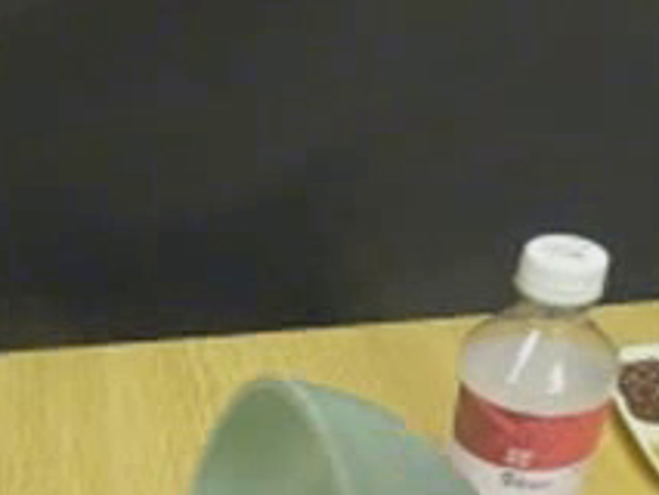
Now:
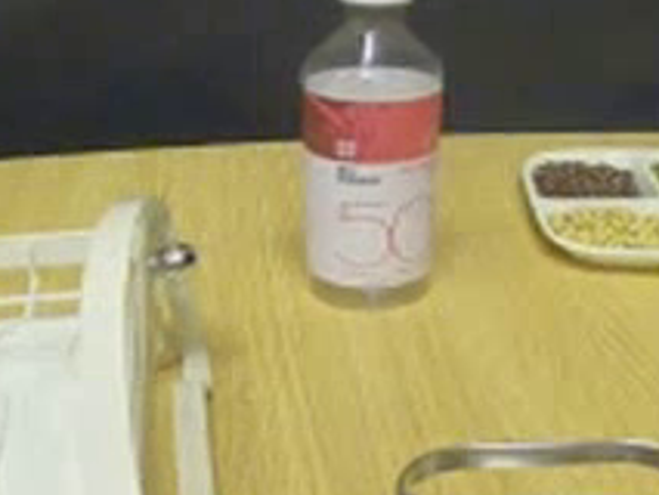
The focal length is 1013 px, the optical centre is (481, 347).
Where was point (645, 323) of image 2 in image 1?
out of view
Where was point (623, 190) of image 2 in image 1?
out of view
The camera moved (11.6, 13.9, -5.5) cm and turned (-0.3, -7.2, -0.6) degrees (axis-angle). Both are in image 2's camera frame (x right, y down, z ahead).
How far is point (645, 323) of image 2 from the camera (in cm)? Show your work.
Same point in image 1: out of view, so can't triangulate
Depth ≈ 49.1 cm
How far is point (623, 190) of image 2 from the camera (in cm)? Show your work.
Same point in image 1: out of view, so can't triangulate
Depth ≈ 59.6 cm
